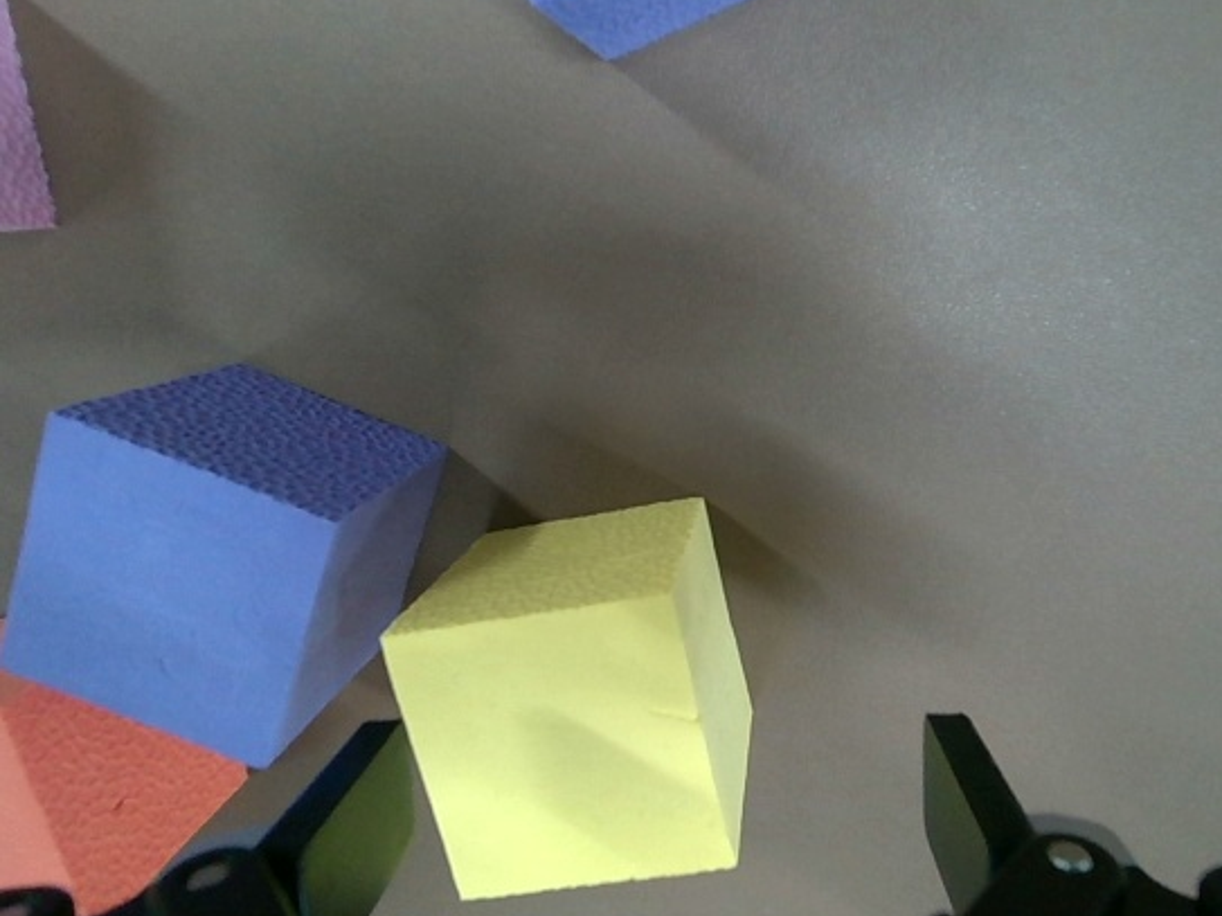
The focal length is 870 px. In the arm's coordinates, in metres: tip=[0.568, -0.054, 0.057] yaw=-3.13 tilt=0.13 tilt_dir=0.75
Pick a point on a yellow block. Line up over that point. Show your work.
Yellow block: pixel (574, 730)
Spot straight below the gripper: (671, 718)
Offset right in the picture ≈ -0.019 m
Offset up in the picture ≈ -0.003 m
Picture right, in the arm's axes = (cos(yaw), sin(yaw)) = (cos(-3.13), sin(-3.13)) = (-1.000, -0.012)
Picture up, in the arm's axes = (-sin(yaw), cos(yaw)) = (0.012, -1.000)
Move = offset right × picture right + offset up × picture up = -0.019 × (-1.000, -0.012) + (-0.003) × (0.012, -1.000) = (0.019, 0.003) m
Goal = tip + move = (0.568, -0.054) + (0.019, 0.003) = (0.587, -0.051) m
Distance to move = √(0.019² + 0.003²) = 0.019 m
Lined up to begin with (within 0.02 m)? 0.019 < 0.02, so yes
